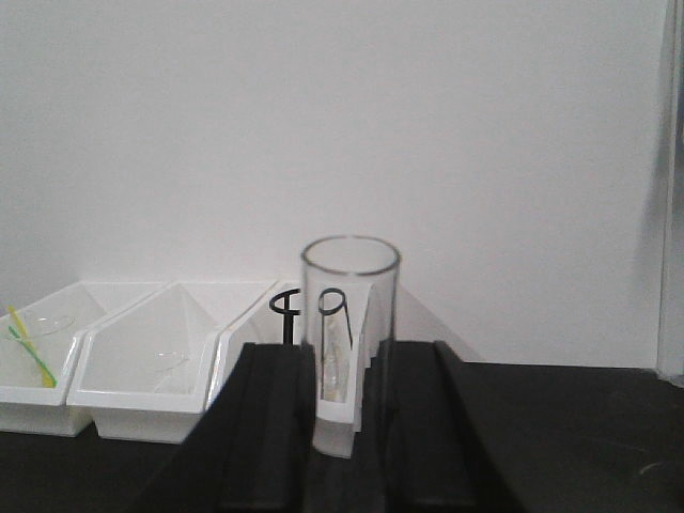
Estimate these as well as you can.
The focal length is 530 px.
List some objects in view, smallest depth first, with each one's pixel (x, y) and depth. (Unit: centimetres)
- black metal ring stand: [289, 314], 55.4 cm
- white plastic bin: [27, 406], 57.2 cm
- white plastic bin: [260, 324], 62.8 cm
- white plastic bin: [144, 373], 64.9 cm

